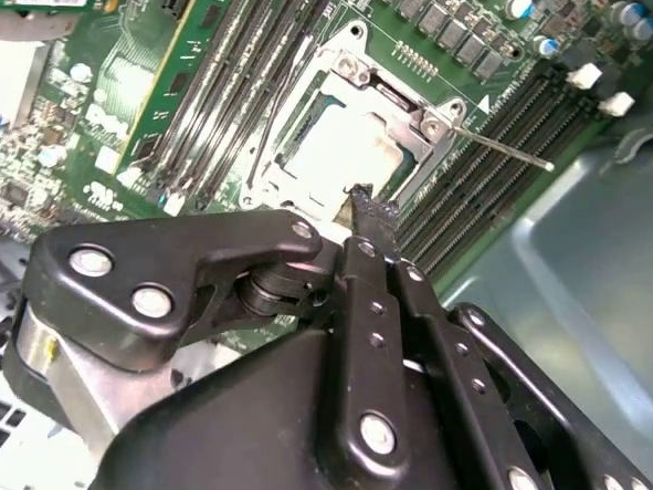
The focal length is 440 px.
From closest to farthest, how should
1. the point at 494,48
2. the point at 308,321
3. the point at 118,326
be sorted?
the point at 118,326, the point at 308,321, the point at 494,48

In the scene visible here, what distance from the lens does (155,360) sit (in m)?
0.070

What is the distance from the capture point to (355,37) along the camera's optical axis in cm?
18.7

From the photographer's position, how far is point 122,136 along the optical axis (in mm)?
211

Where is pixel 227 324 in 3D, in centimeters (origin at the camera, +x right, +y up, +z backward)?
(-2.3, -1.9, -10.3)

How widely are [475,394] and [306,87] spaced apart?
15.5 centimetres

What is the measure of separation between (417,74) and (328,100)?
1.59 inches

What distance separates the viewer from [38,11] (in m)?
0.145

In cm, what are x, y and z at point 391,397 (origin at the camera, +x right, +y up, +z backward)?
(1.0, -2.4, -7.0)

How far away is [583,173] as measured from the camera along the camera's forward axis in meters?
0.206

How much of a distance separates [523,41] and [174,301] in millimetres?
184

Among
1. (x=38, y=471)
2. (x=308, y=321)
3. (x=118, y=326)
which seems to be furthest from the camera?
(x=38, y=471)

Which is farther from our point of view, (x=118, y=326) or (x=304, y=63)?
(x=304, y=63)

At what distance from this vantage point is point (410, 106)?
0.648 ft

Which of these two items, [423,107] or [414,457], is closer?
[414,457]

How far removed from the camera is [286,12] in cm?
18.1

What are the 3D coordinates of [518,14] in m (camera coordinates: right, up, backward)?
(0.076, 0.091, -0.173)

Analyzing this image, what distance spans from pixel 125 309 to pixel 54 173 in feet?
0.638

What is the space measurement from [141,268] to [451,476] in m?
0.062

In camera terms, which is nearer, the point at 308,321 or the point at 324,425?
the point at 324,425

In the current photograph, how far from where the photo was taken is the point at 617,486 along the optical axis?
3.12 inches

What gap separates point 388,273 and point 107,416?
0.082m

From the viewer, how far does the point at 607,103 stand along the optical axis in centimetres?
18.1
